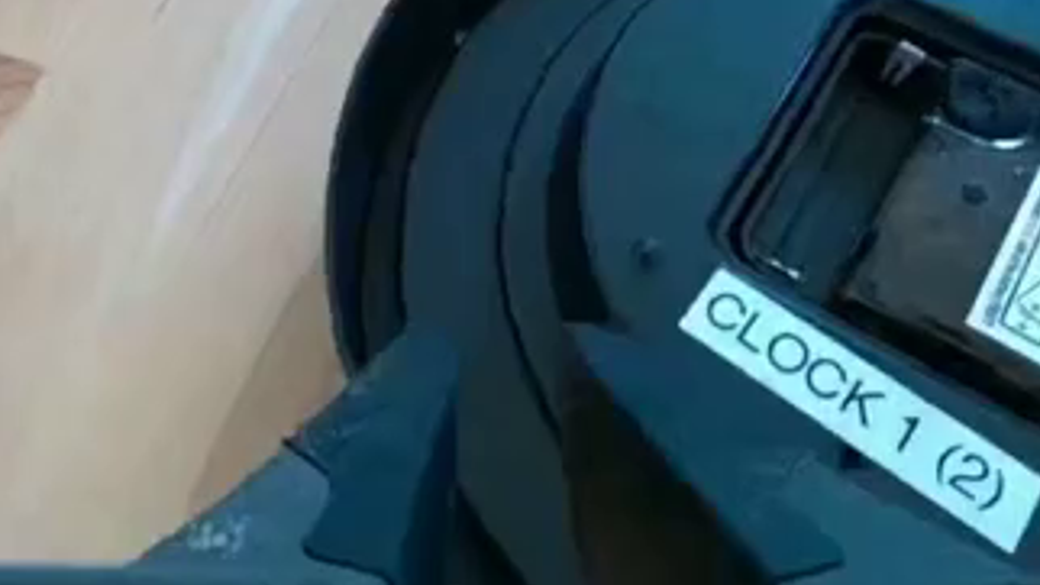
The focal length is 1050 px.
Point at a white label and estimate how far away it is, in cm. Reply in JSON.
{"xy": [957, 470], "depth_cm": 14.1}
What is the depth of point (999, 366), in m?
0.15
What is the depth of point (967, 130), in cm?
16.7
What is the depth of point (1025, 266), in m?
0.15
